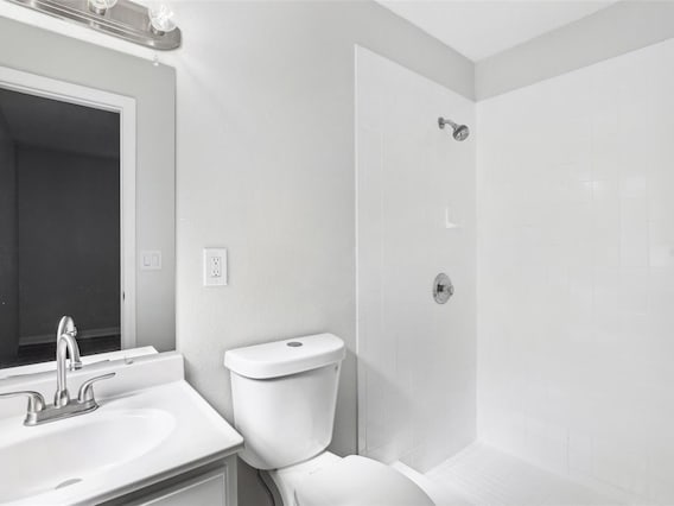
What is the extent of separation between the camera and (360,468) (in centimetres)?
121

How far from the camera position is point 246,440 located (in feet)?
3.99

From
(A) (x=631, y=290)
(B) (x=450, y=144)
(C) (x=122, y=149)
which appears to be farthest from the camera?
(B) (x=450, y=144)

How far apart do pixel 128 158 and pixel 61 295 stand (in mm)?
413

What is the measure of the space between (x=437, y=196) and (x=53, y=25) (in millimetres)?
1623

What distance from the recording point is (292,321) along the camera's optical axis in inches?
57.7

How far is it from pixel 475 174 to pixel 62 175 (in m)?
1.96

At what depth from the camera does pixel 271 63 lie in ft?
4.60

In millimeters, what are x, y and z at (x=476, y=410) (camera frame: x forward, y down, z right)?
(2268, 897, 795)

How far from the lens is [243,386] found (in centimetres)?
121

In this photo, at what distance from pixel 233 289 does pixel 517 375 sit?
5.29 ft

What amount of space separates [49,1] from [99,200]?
500 millimetres

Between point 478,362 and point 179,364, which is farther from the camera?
point 478,362

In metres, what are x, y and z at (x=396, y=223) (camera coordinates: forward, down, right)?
(1.82, -0.13, 0.27)

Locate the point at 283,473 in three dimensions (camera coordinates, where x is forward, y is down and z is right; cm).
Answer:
(125, 70, -17)

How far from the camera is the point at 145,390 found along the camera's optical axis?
1.11m

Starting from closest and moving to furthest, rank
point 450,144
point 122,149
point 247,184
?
1. point 122,149
2. point 247,184
3. point 450,144

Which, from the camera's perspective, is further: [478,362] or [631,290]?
[478,362]

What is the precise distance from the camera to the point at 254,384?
46.8 inches

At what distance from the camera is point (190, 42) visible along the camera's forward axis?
3.95 feet

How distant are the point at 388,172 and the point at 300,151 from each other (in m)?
0.47

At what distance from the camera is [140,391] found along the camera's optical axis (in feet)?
3.61

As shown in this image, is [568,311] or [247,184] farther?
[568,311]
